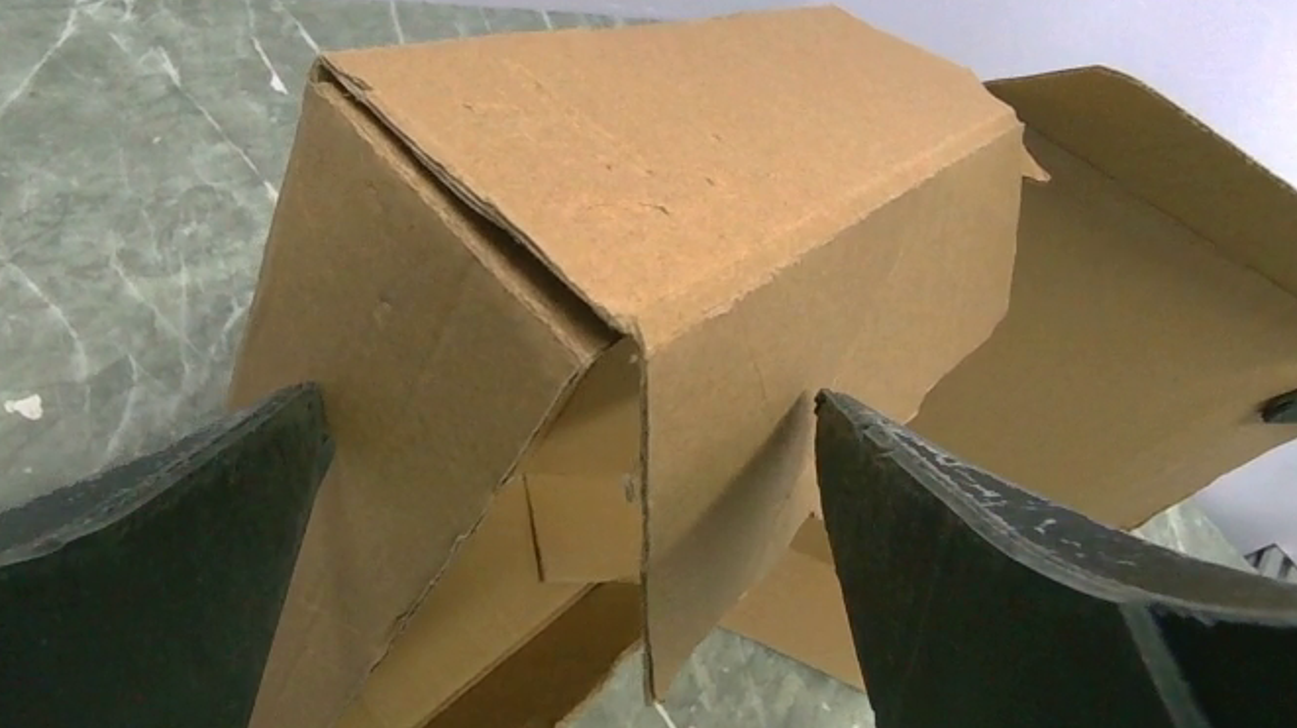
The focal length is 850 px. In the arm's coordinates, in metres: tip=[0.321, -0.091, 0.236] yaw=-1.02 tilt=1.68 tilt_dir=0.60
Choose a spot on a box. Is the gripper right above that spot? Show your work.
Box: pixel (652, 226)
Going straight down, the gripper lands at: (565, 404)
Error right in the image ≈ -0.004 m
Error up in the image ≈ 0.003 m
Image right, in the arm's axes = (cos(yaw), sin(yaw)) = (cos(-1.02), sin(-1.02)) = (0.523, -0.852)
Image up, in the arm's axes = (-sin(yaw), cos(yaw)) = (0.852, 0.523)
Move = error right * image right + error up * image up = -0.004 * (0.523, -0.852) + 0.003 * (0.852, 0.523) = (0.000, 0.005) m
New position = tip + move = (0.321, -0.091) + (0.000, 0.005) = (0.321, -0.086) m
Length of the move = sqrt(0.000^2 + 0.005^2) = 0.005 m
Lined up (within 0.02 m)? 0.005 < 0.02, so yes
